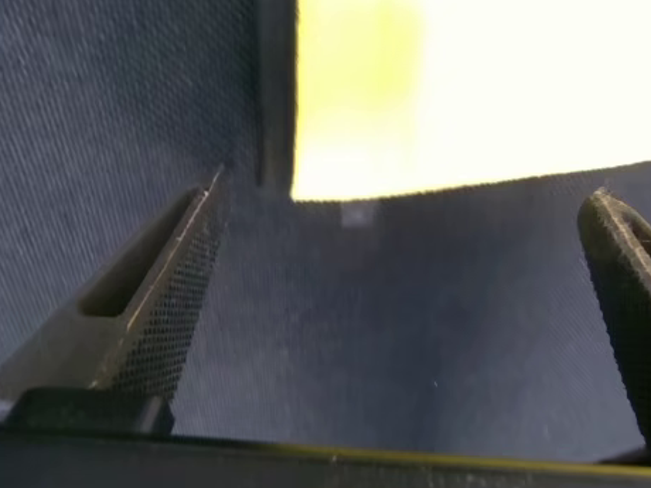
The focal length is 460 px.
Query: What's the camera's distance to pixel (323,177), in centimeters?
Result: about 13.3 cm
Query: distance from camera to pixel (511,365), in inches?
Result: about 7.8 in
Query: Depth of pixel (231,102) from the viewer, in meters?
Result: about 0.122 m
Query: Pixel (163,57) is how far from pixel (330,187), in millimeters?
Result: about 54 mm
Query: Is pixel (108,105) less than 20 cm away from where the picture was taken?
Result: yes
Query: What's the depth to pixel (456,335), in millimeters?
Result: about 181 mm
